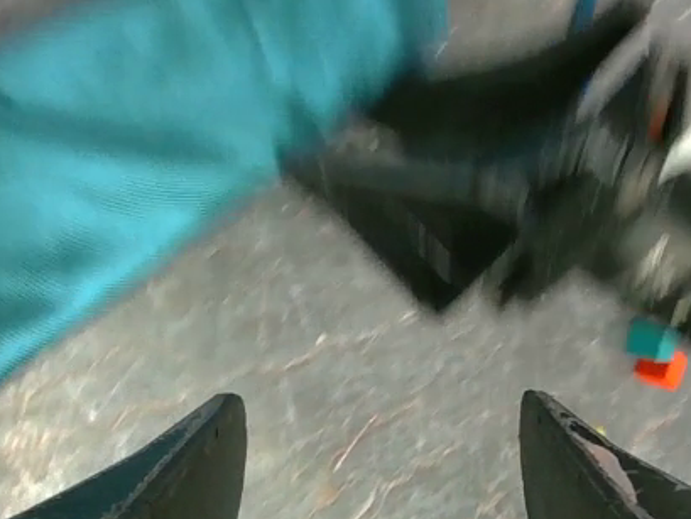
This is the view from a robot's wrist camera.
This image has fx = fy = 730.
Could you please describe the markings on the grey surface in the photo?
It has irregular, pale and brownish streaks, like veins in stone.
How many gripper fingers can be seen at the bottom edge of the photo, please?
Two fingers
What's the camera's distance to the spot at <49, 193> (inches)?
9.1 inches or so.
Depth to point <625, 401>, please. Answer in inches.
It's about 20.9 inches away.
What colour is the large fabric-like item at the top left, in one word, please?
Teal
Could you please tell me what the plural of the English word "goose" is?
Geese
